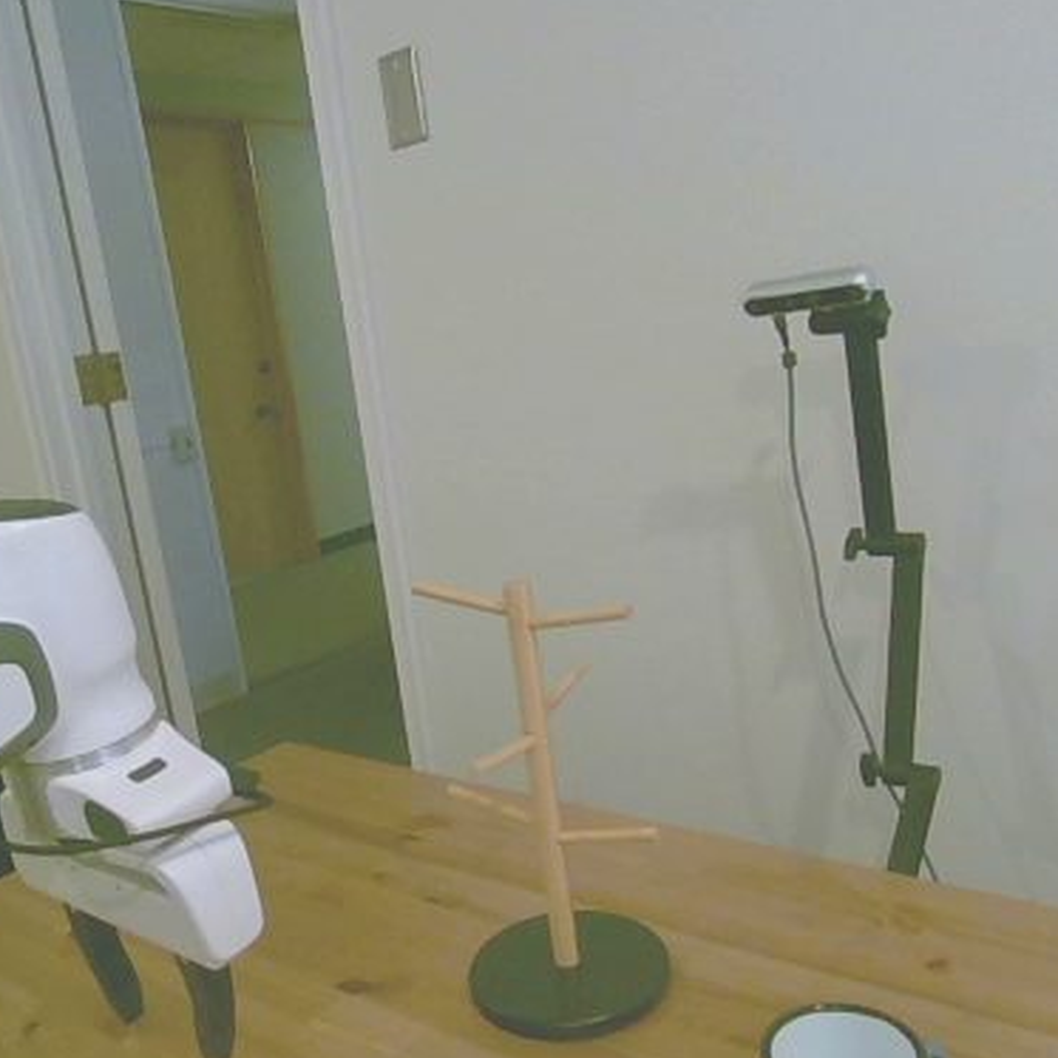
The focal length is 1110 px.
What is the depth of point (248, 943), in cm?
59.6
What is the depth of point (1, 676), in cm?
52.0
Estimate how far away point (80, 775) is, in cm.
58.1
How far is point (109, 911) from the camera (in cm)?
64.4
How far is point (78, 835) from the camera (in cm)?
58.7
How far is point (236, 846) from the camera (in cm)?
59.2
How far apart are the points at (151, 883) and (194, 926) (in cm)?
3.8
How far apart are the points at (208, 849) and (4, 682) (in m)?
0.136
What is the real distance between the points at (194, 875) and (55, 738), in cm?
10.0
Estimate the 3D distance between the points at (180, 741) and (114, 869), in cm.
8.3
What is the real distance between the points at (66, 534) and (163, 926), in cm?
21.9
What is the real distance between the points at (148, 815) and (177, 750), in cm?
5.4
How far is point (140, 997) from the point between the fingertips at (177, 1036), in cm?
4.2
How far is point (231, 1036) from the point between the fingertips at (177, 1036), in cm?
5.3
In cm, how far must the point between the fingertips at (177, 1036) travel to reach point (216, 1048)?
5.3
